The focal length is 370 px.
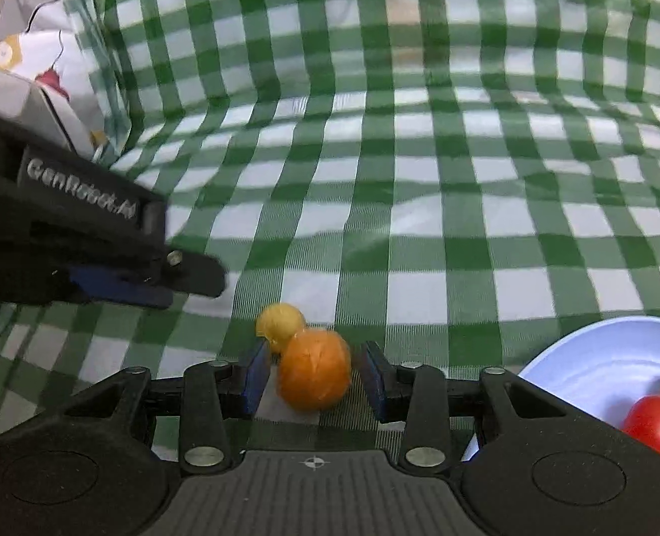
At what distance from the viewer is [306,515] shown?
4.5 cm

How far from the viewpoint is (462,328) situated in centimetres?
18.3

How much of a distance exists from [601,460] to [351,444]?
126 millimetres

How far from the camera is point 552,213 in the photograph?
215mm

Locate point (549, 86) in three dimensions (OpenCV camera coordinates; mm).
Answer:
(236, -190, 314)

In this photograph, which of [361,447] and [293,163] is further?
[293,163]

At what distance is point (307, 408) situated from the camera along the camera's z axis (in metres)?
0.163

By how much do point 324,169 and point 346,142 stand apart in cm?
3.9

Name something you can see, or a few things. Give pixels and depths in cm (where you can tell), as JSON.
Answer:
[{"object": "checked cloth", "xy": [419, 174], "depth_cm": 26.2}, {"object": "pale blue plate", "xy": [610, 365], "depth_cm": 14.0}, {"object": "small yellow fruit", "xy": [280, 325], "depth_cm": 18.4}, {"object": "red tomato", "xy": [654, 424]}, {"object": "orange", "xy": [315, 376], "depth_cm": 15.7}]

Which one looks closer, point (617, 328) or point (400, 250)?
point (617, 328)

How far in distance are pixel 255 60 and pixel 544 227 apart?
1.061 feet

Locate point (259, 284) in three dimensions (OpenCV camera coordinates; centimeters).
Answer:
(-4.2, 1.0, 22.0)

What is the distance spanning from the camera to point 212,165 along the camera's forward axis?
31.1cm

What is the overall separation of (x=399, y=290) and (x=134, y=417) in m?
0.159

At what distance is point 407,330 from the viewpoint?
0.621 ft

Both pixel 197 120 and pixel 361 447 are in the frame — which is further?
pixel 197 120

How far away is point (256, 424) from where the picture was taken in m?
0.170

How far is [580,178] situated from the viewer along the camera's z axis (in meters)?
0.230
